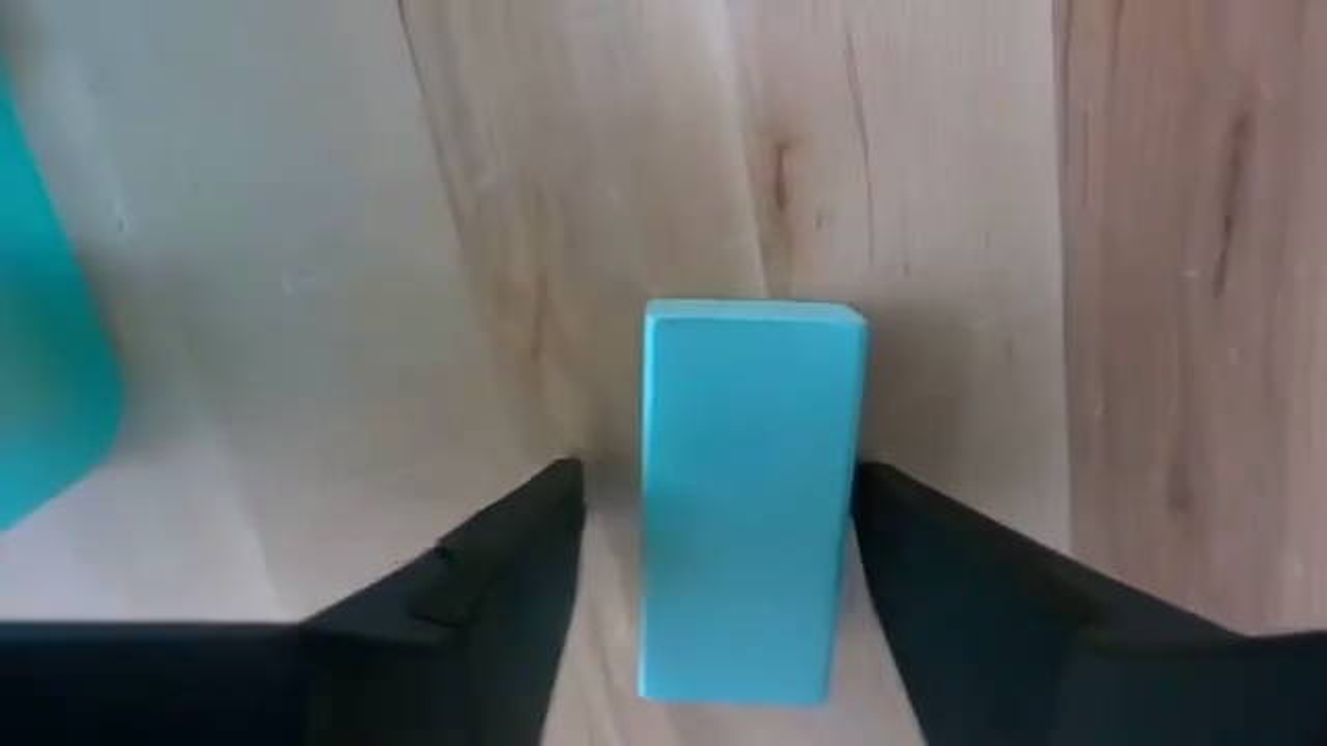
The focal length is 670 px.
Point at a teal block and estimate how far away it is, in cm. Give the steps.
Position in the image: (753, 361)
Edges: (643, 499), (848, 504)
Span in pixels = sqrt((848 - 643)^2 + (504 - 499)^2) = 205 px
Actual span ≈ 2.7 cm
Depth = focal length * actual span / span in pixels = 670 * 2.7 / 205 = 8.8 cm
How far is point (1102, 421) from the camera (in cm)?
10.2
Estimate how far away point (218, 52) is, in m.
0.090
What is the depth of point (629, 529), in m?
0.108
